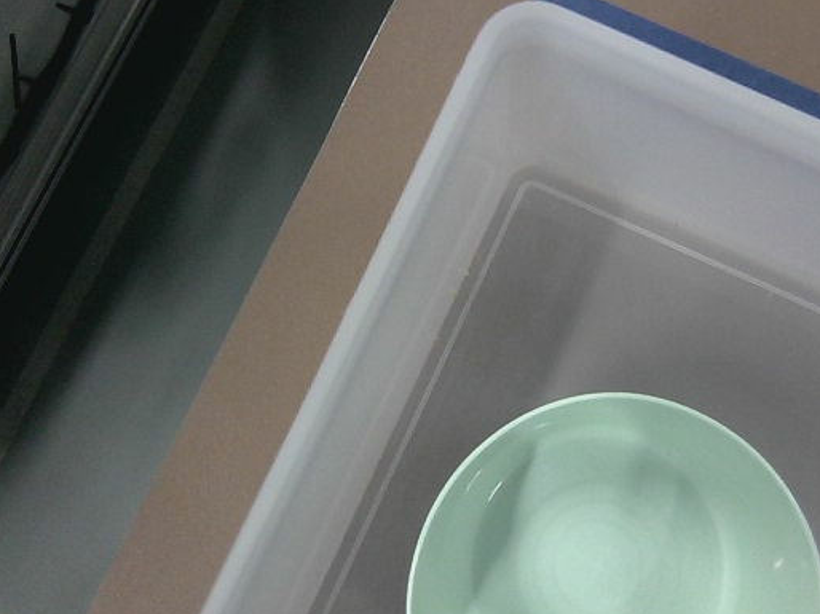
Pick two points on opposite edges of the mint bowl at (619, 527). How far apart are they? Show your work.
Physical span ≈ 10.9 cm
Edge pixels: (426, 519), (806, 519)
Span in the image = 806 - 426 = 380 px
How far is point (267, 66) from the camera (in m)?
1.15
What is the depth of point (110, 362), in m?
1.10
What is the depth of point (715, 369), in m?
0.27
